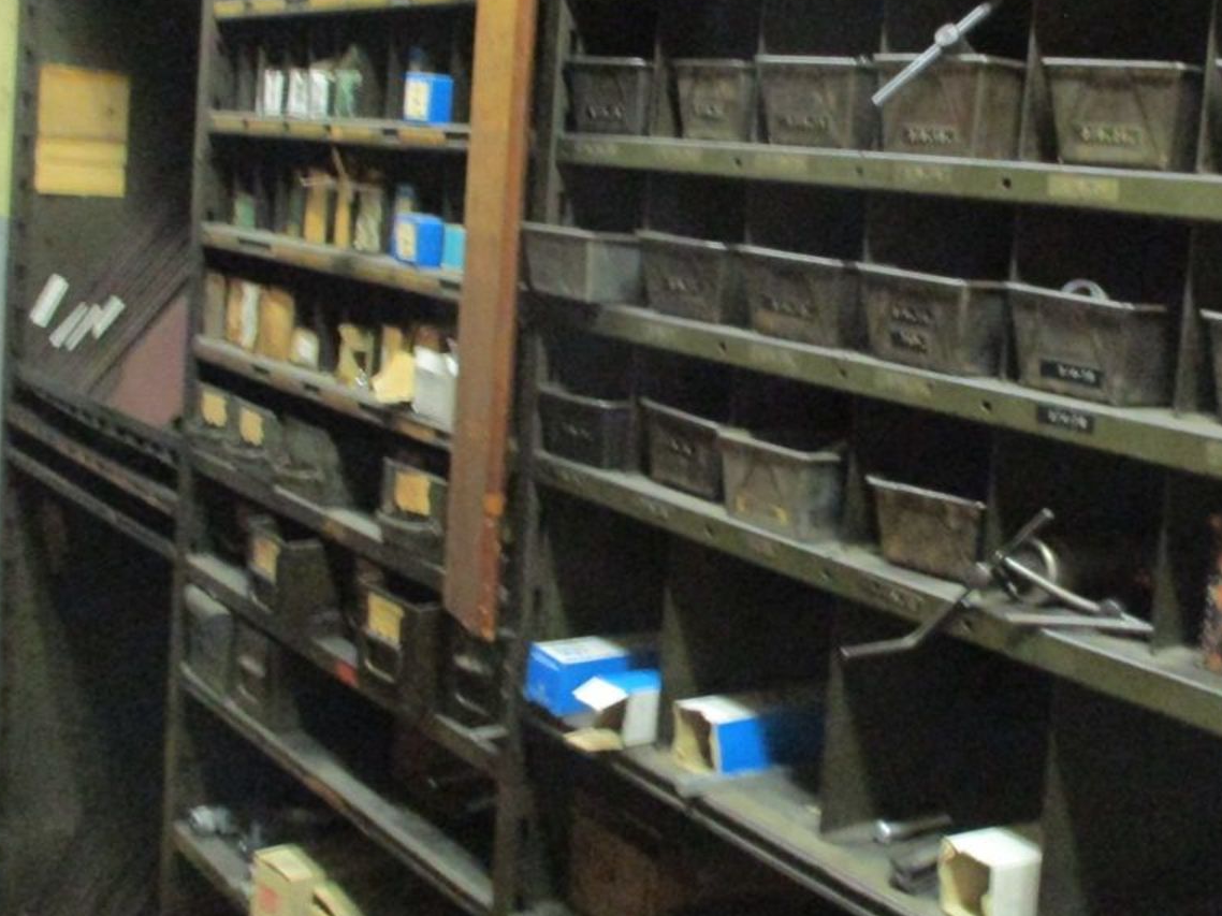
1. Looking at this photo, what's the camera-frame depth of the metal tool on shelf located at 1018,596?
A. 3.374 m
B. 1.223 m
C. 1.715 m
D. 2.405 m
C. 1.715 m
